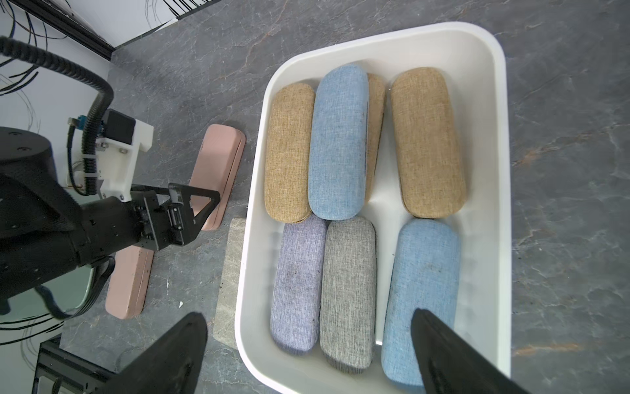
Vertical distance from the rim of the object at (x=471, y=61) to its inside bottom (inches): 3
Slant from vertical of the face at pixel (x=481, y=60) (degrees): 12
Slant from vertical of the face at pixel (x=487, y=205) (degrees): 7
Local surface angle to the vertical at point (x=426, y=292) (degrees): 77
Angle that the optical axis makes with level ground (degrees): 67
